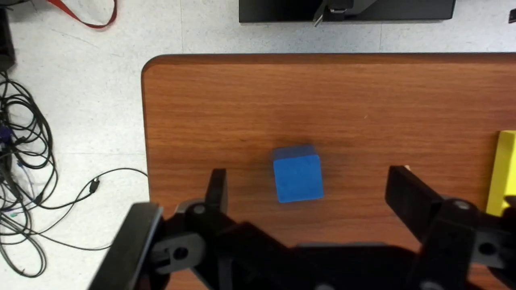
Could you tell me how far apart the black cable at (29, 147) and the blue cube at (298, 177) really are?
121.0 centimeters
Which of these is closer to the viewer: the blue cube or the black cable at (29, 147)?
The blue cube is nearer the lens.
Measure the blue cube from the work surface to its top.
I'd say 5.4 centimeters.
